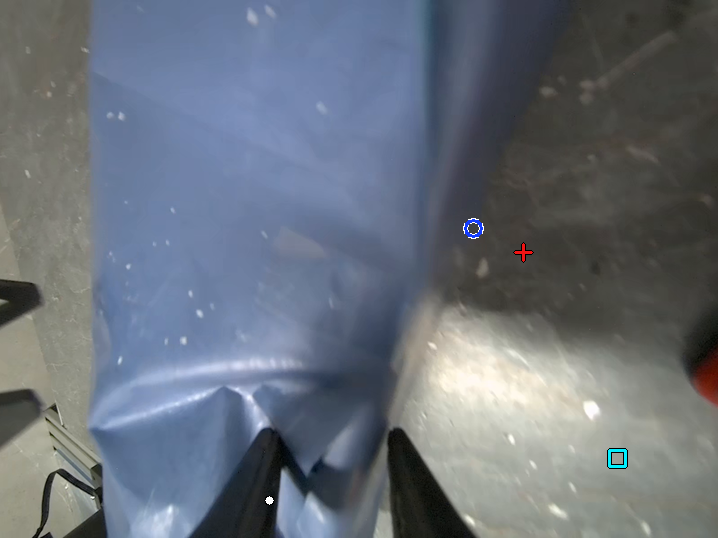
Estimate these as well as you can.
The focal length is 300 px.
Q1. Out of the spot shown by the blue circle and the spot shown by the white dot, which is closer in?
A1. spot shown by the white dot

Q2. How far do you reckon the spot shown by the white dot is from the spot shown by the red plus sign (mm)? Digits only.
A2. 114

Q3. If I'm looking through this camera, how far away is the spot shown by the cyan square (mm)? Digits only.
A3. 120

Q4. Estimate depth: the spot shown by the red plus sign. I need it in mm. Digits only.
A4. 120

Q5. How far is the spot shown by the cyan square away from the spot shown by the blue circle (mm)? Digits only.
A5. 95

